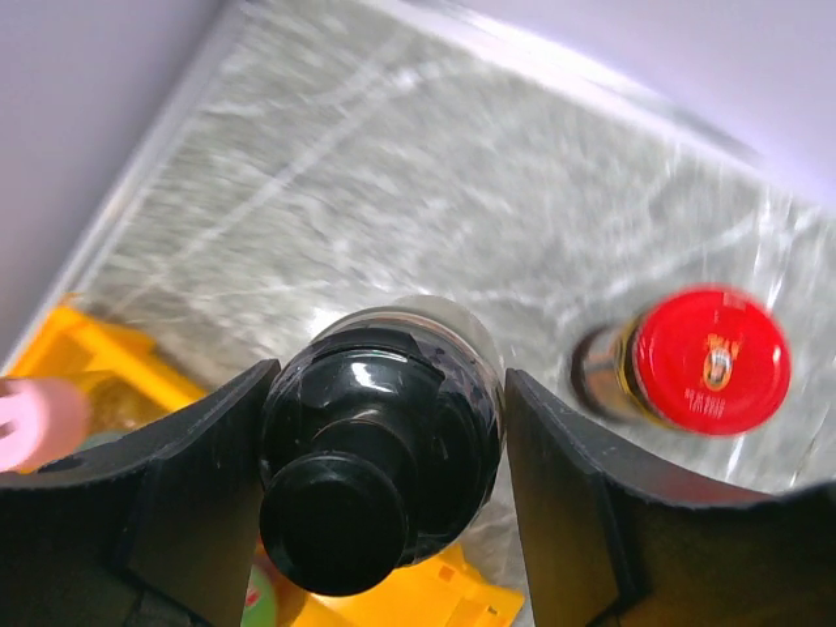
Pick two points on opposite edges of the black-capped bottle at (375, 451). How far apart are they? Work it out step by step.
Physical size ≈ 5.5 cm
Opposite edges: (261, 451), (500, 451)
Size in pixels = 500 - 261 = 239 px
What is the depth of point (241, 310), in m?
0.369
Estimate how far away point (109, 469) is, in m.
0.072
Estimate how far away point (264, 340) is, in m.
0.365
